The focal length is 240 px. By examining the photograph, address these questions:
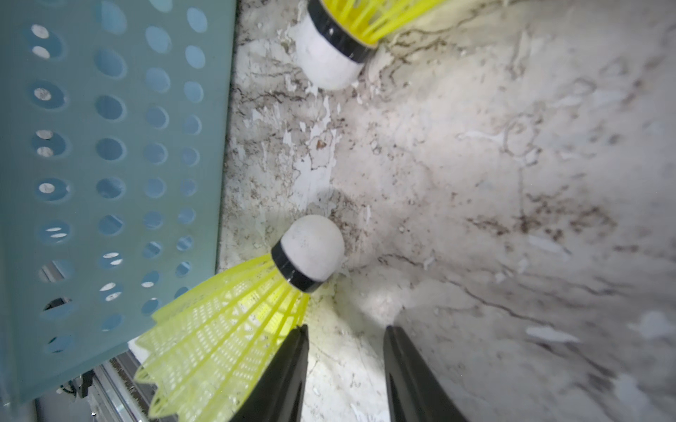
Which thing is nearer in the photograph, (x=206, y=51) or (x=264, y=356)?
(x=264, y=356)

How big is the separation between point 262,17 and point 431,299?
0.486 feet

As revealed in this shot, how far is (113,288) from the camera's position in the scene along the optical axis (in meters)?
0.106

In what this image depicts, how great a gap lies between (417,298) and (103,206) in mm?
131

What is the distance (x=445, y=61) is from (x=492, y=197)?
0.046 meters

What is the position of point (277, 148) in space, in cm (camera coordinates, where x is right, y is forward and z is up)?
(-3.2, 12.3, 3.0)

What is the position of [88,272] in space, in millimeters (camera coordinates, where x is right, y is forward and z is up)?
(-103, 97, -24)

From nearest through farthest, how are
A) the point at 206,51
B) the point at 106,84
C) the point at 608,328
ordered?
the point at 608,328 < the point at 106,84 < the point at 206,51

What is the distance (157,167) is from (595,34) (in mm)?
161

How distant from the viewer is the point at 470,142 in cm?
8.0

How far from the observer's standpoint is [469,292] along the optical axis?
3.28 inches

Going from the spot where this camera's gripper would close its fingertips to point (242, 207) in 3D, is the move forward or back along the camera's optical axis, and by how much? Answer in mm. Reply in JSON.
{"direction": "forward", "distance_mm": 46}

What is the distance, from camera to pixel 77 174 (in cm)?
8.7

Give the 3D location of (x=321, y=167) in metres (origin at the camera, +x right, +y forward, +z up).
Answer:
(-0.008, 0.110, 0.018)

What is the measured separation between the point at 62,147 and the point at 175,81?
4.8 cm

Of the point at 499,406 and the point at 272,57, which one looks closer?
the point at 499,406

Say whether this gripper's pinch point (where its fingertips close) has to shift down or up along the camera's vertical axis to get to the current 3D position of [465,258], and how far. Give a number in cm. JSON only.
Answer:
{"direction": "up", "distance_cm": 3.5}

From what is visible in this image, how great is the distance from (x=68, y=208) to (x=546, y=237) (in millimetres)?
164

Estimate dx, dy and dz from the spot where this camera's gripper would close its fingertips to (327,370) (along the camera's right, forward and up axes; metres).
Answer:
(-0.007, 0.022, -0.024)

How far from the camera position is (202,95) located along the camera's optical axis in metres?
0.118

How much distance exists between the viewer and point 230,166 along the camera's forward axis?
0.143m

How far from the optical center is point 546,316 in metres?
0.073

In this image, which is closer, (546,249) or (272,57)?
(546,249)

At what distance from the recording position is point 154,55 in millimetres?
98

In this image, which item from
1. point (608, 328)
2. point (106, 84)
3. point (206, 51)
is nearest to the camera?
point (608, 328)

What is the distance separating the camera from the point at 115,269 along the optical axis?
10.5 centimetres

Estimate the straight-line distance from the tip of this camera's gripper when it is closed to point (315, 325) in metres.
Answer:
0.027
